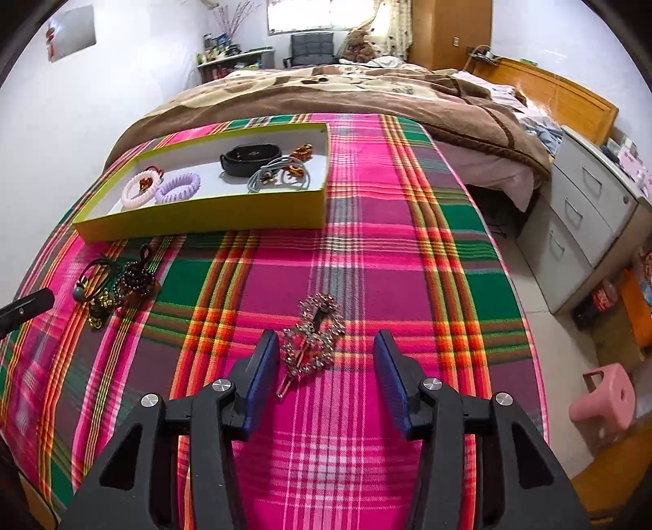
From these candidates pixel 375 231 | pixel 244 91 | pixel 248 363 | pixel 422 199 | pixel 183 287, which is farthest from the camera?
pixel 244 91

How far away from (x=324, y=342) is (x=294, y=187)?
5.68 inches

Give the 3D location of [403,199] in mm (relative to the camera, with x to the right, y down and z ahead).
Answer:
(68, -64, 200)

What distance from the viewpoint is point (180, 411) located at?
0.07 meters

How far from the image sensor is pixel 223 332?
5.17 inches

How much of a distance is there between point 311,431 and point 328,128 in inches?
10.28

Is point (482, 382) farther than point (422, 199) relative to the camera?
No

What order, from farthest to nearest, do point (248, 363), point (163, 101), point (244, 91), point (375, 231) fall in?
point (163, 101) → point (244, 91) → point (375, 231) → point (248, 363)

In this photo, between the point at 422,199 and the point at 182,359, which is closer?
the point at 182,359

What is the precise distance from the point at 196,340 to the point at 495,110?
1.25 m

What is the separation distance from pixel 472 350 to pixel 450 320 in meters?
0.02

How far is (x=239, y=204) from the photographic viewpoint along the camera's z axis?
0.16 m

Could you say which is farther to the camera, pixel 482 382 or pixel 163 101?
pixel 163 101

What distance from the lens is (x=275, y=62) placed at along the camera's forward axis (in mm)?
1967

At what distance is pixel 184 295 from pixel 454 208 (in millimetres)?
221

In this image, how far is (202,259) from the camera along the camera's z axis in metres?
0.17

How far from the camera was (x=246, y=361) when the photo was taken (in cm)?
9.2

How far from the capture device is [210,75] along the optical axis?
184.2 cm

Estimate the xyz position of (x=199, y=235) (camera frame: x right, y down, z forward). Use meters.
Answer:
(-0.101, -0.031, 0.183)

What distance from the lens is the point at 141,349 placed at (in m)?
0.12

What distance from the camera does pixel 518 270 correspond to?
776mm

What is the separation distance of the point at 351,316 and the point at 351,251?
0.05 m

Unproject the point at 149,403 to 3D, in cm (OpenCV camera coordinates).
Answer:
(-5.9, 4.3, 6.1)
